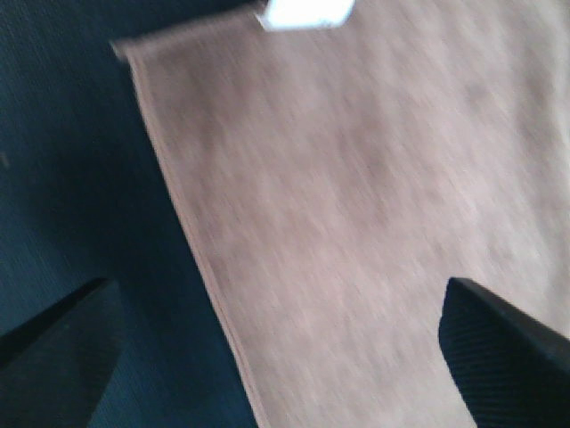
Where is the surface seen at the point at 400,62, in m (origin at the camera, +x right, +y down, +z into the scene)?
(0.048, -0.054, 0.180)

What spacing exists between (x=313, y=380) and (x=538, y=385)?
0.139 meters

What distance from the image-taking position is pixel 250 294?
189mm

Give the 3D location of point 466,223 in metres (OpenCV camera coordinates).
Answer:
(0.085, 0.013, 0.205)

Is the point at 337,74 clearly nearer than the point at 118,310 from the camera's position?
No

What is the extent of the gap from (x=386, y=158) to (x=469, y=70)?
5.1 cm

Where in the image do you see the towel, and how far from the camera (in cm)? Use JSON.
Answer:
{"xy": [355, 196], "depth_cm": 18.9}

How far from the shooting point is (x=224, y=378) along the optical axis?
0.192 meters

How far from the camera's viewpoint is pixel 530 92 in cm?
19.6

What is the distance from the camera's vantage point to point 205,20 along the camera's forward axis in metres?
0.160

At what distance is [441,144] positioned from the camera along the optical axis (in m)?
0.193

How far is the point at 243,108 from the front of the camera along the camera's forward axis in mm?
170

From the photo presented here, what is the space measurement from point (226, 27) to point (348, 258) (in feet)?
0.354

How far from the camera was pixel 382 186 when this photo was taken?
0.627 feet

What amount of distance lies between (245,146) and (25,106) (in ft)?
0.255

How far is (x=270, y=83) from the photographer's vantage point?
0.171 m

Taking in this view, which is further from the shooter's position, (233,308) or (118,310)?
(233,308)
